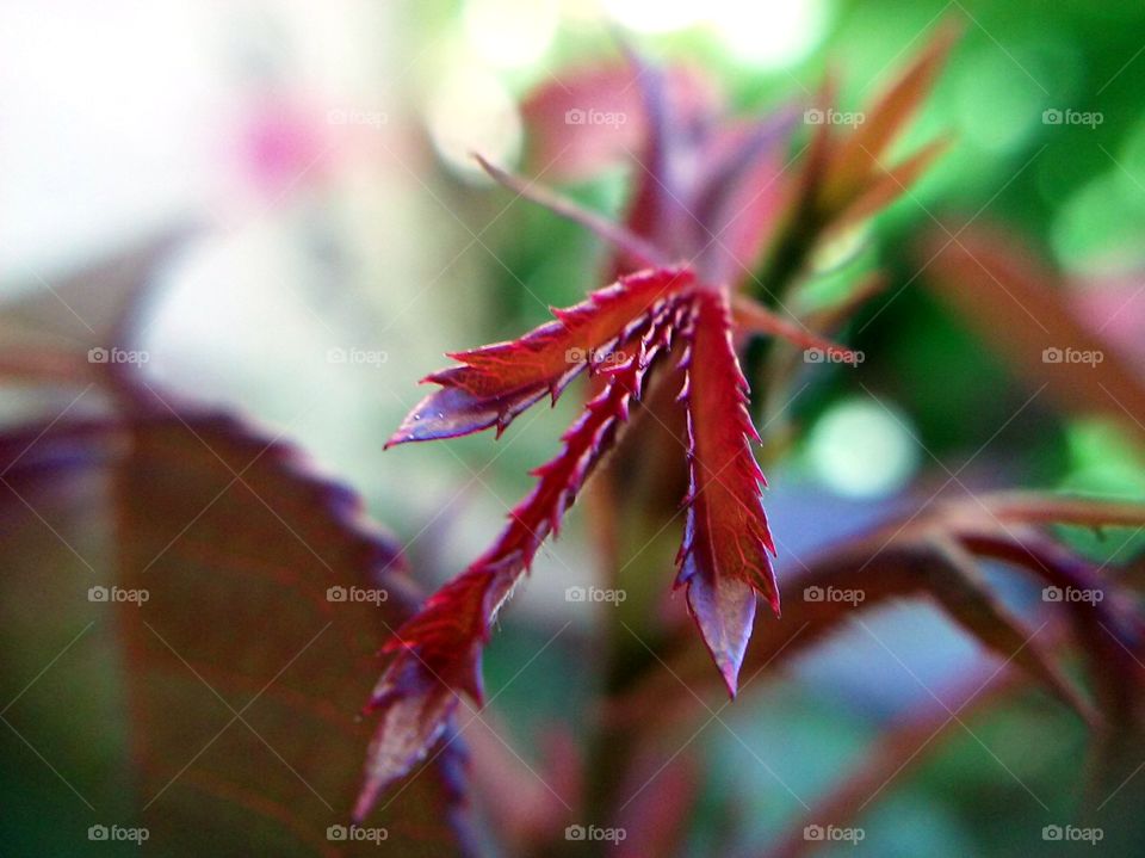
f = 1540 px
Could you figure out which of the pointed leaflet seen at (491, 580) and the out-of-focus leaf seen at (600, 117) is farther away?
=> The out-of-focus leaf is deeper.
